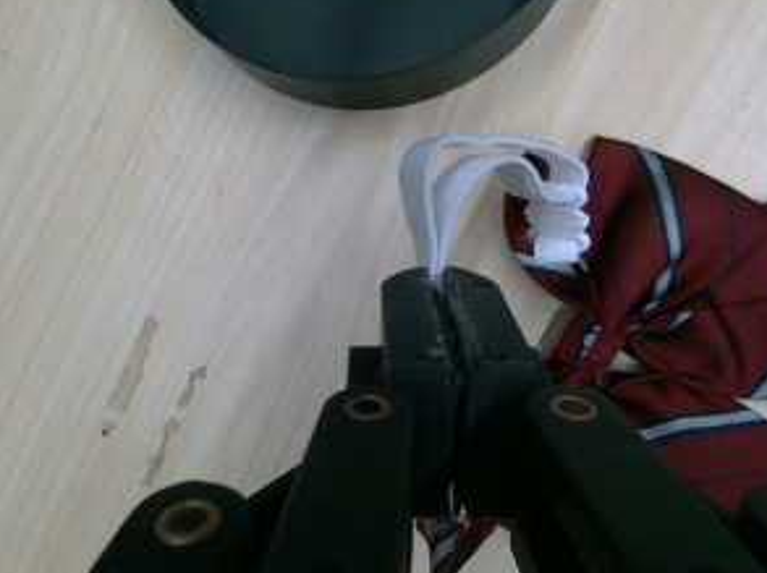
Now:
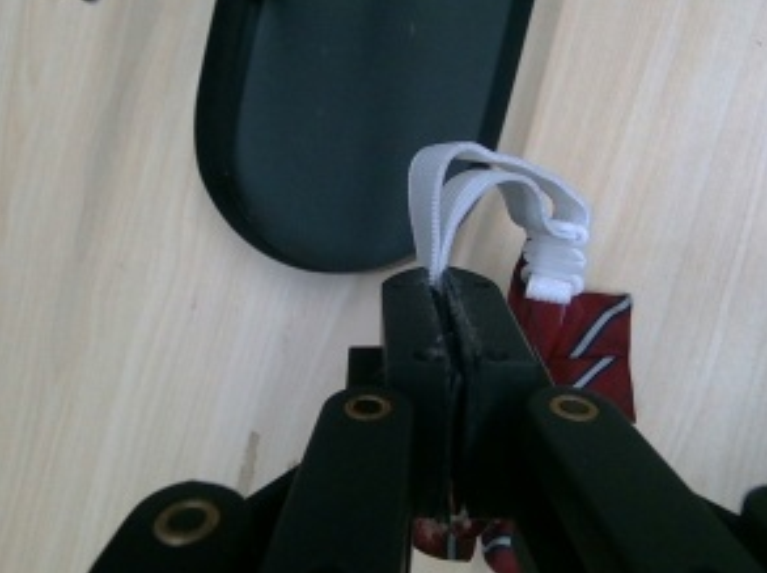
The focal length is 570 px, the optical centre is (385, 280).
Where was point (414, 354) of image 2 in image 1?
on the gripper
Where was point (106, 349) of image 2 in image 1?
out of view
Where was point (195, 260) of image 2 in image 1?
[110, 58]
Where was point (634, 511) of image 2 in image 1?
on the gripper
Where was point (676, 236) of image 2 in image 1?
out of view
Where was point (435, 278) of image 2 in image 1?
on the gripper
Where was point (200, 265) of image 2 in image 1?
[116, 66]
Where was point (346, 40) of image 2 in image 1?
out of view
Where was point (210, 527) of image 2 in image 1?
on the gripper
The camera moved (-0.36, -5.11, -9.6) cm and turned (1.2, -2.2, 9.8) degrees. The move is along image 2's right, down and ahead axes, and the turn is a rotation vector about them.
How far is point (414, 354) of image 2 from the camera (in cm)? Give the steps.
Match in image 1: it moves with the camera, so can't triangulate
Estimated depth ≈ 8.3 cm
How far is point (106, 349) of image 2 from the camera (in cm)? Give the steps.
Match in image 1: out of view, so can't triangulate
Estimated depth ≈ 33.2 cm
